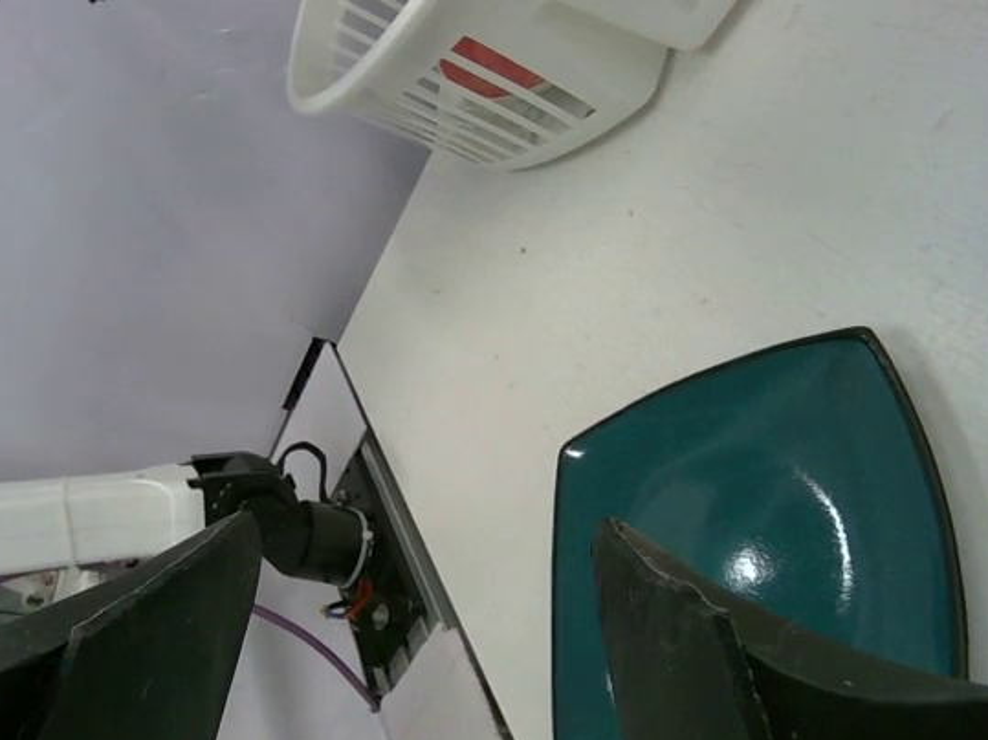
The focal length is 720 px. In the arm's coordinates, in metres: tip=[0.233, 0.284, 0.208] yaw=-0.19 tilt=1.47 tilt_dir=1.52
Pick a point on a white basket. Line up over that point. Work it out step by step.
White basket: at (504, 83)
Where the gripper would land: (888, 660)
Gap right in the picture ≈ -0.076 m
Gap up in the picture ≈ 0.333 m
Picture right, in the arm's axes = (cos(yaw), sin(yaw)) = (cos(-0.19), sin(-0.19)) = (0.982, -0.189)
Picture up, in the arm's axes = (-sin(yaw), cos(yaw)) = (0.189, 0.982)
Move = gap right × picture right + gap up × picture up = -0.076 × (0.982, -0.189) + 0.333 × (0.189, 0.982) = (-0.012, 0.341) m
Target = tip + move = (0.233, 0.284) + (-0.012, 0.341) = (0.221, 0.625) m
Distance to move = √((-0.012)² + 0.341²) = 0.341 m
Already lined up (within 0.02 m)? 0.341 ≥ 0.02, so no
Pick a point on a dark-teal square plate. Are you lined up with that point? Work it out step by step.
Dark-teal square plate: at (778, 467)
Where the gripper would land: (888, 660)
Gap right in the picture ≈ -0.012 m
Gap up in the picture ≈ 0.074 m
Picture right, in the arm's axes = (cos(yaw), sin(yaw)) = (cos(-0.19), sin(-0.19)) = (0.982, -0.189)
Picture up, in the arm's axes = (-sin(yaw), cos(yaw)) = (0.189, 0.982)
Move = gap right × picture right + gap up × picture up = -0.012 × (0.982, -0.189) + 0.074 × (0.189, 0.982) = (0.002, 0.075) m
Target = tip + move = (0.233, 0.284) + (0.002, 0.075) = (0.235, 0.359) m
Distance to move = √(0.002² + 0.075²) = 0.075 m
Lined up (within 0.02 m)? 0.075 ≥ 0.02, so no
